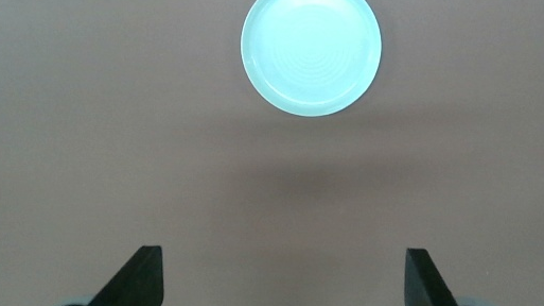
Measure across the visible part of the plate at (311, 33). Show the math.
Actual size: about 18.4 cm
Opposite edges: (242, 54), (380, 36)
Apparent size = sqrt((380 - 242)^2 + (54 - 36)^2) = 139 px
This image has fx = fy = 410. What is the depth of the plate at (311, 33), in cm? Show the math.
Distance = focal length * actual size / apparent size = 410 * 18.4 / 139 = 54.3 cm
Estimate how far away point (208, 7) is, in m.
0.554
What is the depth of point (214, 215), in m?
0.603
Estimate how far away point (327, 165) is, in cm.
58.2
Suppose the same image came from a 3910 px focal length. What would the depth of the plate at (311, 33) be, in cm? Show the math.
Distance = focal length * actual size / apparent size = 3910 * 18.4 / 139 = 517.6 cm
